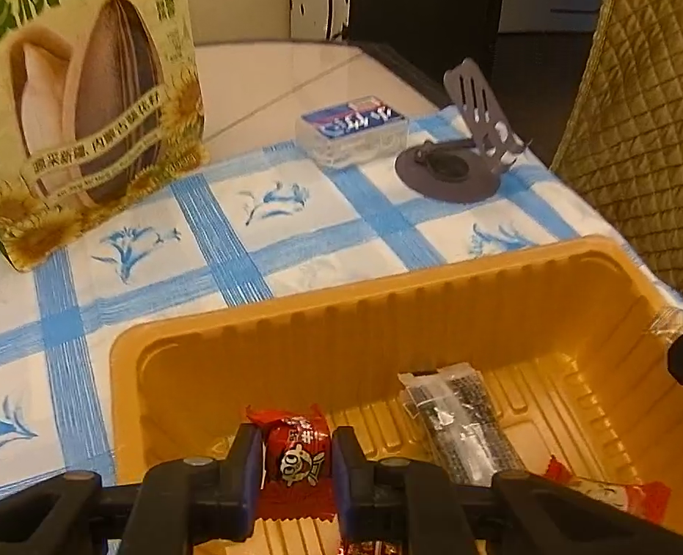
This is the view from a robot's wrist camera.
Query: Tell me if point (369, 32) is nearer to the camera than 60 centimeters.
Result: no
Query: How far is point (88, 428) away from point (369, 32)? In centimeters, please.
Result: 73.9
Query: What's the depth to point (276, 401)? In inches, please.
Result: 10.4
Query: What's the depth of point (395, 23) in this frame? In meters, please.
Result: 0.807
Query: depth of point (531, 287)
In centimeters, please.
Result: 28.0
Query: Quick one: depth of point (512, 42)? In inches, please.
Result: 113.4
